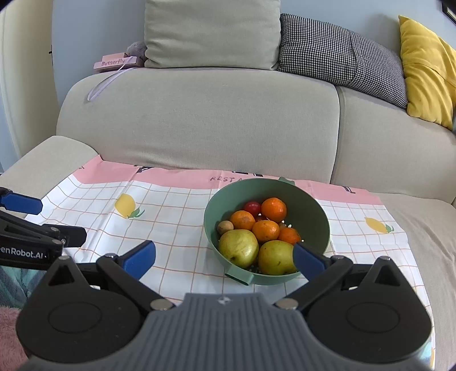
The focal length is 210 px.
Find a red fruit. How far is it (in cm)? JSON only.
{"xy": [253, 207], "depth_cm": 38.7}
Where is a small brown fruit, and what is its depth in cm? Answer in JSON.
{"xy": [225, 227], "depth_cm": 35.1}
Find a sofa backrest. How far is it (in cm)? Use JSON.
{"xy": [199, 123], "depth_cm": 56.6}
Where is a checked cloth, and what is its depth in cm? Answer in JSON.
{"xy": [171, 217], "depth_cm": 41.8}
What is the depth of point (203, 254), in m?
0.347
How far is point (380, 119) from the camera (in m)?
0.519
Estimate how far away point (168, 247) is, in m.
0.360
